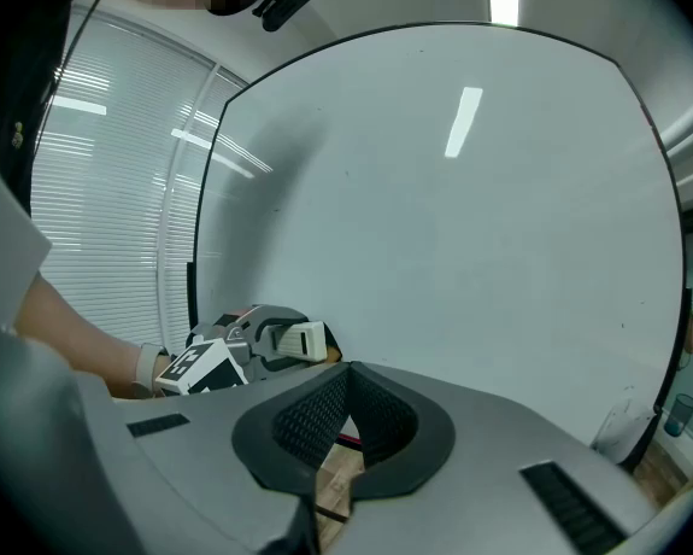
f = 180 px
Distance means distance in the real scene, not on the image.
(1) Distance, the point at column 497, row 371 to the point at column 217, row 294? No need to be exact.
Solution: 23 in
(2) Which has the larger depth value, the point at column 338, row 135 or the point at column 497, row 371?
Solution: the point at column 338, row 135
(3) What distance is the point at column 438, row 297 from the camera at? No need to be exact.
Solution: 8 in
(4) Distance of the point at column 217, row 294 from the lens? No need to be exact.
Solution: 16 in
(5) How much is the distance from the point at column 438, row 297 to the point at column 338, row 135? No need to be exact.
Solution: 12 in
